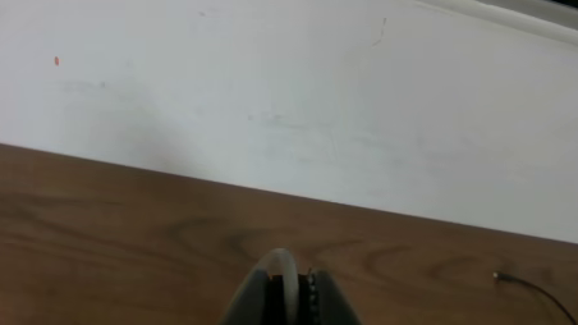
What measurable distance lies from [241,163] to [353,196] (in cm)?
19.3

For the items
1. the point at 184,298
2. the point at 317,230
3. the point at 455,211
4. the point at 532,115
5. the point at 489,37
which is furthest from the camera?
the point at 455,211

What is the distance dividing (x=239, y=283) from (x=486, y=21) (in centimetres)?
43.9

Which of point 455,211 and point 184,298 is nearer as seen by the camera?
point 184,298

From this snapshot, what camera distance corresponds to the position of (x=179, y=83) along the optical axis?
0.520 meters

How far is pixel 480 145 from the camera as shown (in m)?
0.599

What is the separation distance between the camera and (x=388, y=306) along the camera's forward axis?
0.589 meters

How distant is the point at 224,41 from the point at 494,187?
48.1 centimetres

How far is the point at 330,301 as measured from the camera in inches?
3.06

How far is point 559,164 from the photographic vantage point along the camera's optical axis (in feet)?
2.064

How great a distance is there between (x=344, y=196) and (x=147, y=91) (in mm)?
342

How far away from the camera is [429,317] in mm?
593

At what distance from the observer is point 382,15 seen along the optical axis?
456mm

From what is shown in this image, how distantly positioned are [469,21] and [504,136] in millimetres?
204

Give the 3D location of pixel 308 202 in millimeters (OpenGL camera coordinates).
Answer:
(32, -65, -678)

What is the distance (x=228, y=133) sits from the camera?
581mm

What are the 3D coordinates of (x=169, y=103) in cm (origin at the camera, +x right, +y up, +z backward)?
(-15.6, 7.8, -54.2)

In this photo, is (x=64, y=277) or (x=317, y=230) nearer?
(x=64, y=277)

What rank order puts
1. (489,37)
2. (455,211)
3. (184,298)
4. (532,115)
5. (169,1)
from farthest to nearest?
(455,211) > (532,115) > (184,298) > (489,37) > (169,1)

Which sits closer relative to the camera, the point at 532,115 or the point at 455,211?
the point at 532,115

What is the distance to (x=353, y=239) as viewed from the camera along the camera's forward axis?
650 millimetres

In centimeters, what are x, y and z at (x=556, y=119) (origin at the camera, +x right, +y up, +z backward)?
(36.9, 5.9, -56.4)

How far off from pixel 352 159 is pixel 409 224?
0.587 ft
